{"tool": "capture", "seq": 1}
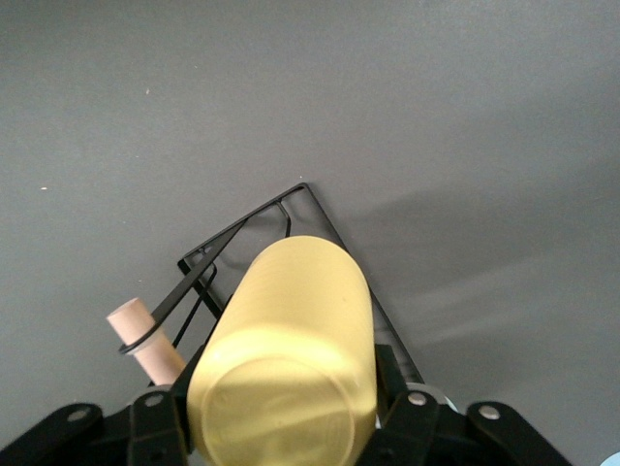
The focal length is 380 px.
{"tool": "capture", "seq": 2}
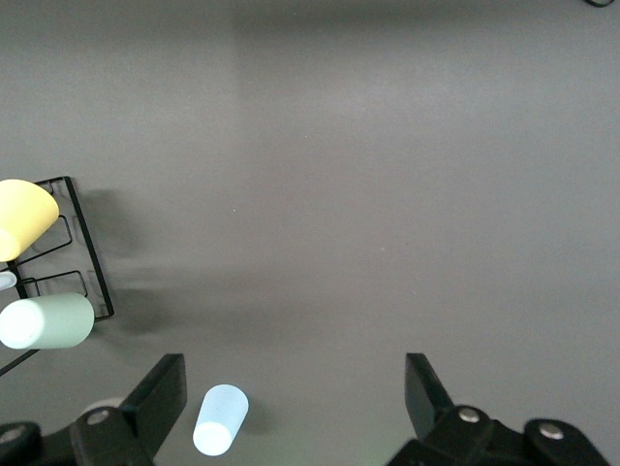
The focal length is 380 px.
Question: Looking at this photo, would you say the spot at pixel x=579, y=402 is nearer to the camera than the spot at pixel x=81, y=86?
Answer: Nope.

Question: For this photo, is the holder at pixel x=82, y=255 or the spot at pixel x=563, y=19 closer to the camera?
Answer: spot at pixel x=563, y=19

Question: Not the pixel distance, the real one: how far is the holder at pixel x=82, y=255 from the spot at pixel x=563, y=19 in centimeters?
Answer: 78.1

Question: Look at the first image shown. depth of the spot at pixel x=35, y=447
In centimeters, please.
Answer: 9.4

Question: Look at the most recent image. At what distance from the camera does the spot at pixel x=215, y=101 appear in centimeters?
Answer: 53.6

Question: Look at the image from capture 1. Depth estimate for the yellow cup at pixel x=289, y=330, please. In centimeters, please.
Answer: 11.1

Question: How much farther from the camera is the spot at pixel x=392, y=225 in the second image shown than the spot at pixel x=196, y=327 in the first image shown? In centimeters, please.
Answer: 21.7

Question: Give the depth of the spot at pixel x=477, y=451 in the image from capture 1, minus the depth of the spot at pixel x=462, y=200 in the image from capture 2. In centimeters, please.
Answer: -46.3

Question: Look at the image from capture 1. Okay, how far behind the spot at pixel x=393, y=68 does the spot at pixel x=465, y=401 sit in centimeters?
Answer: 8.1

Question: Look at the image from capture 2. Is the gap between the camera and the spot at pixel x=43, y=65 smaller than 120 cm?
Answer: Yep.

